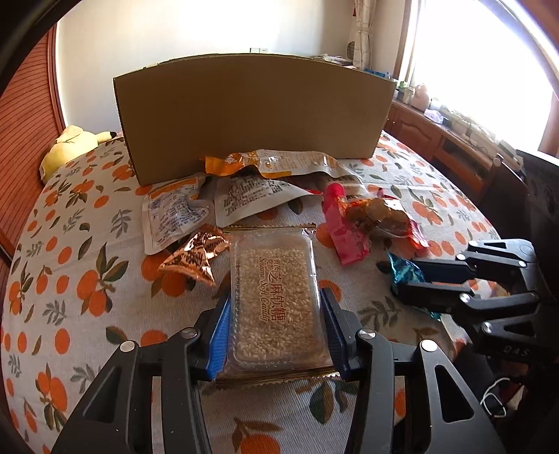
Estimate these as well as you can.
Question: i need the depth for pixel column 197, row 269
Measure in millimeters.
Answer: 118mm.

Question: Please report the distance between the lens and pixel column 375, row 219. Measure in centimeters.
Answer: 14.9cm.

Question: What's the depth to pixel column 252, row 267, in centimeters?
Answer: 11.4cm.

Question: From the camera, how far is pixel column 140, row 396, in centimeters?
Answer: 4.7cm.

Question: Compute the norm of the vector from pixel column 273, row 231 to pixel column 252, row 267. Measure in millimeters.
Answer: 28mm.

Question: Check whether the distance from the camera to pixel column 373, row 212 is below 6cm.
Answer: Nope.

